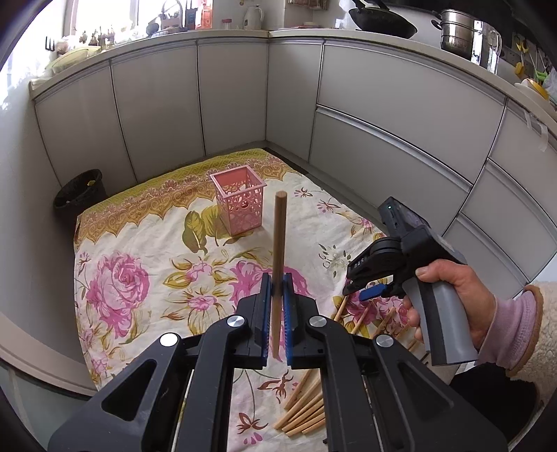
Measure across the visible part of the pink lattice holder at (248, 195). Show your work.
Real size ~ 12.1 cm
Edges: (234, 168), (251, 228)
Size in pixels = sqrt((251 - 234)**2 + (228 - 168)**2) = 62 px
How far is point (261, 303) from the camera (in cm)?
9.4
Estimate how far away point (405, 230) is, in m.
0.197
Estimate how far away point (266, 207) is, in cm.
47.0
